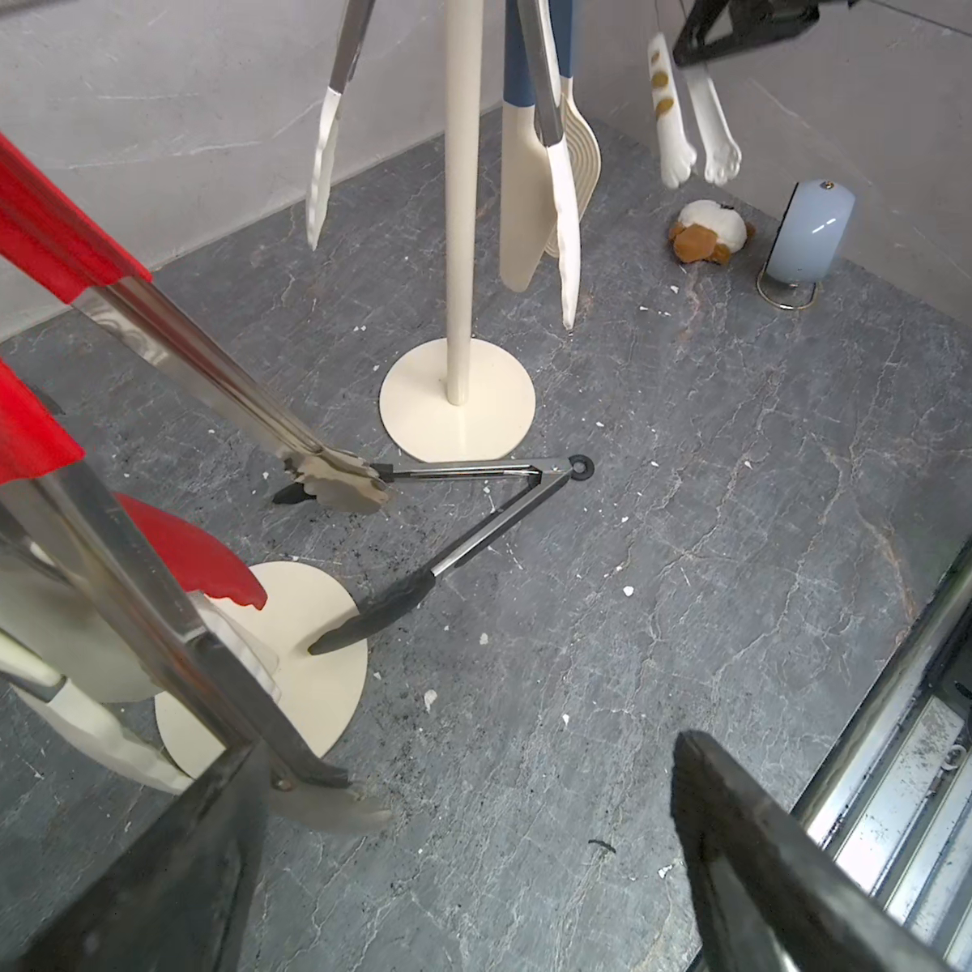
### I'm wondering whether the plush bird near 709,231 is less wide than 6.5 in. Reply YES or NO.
YES

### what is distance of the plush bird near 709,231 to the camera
57.6 cm

